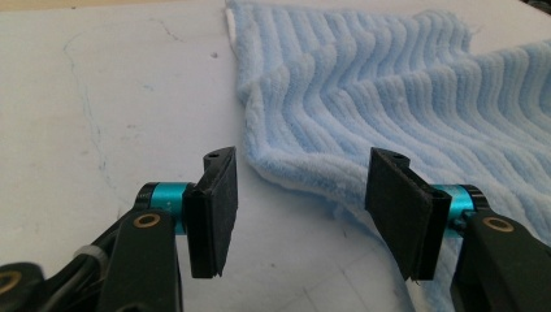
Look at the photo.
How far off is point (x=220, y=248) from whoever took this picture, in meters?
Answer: 0.077
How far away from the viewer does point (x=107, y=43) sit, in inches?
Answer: 8.0
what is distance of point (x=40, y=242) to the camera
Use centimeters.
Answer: 11.2
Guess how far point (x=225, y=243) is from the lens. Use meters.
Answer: 0.083
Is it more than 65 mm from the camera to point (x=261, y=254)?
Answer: yep
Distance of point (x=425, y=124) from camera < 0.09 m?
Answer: nope
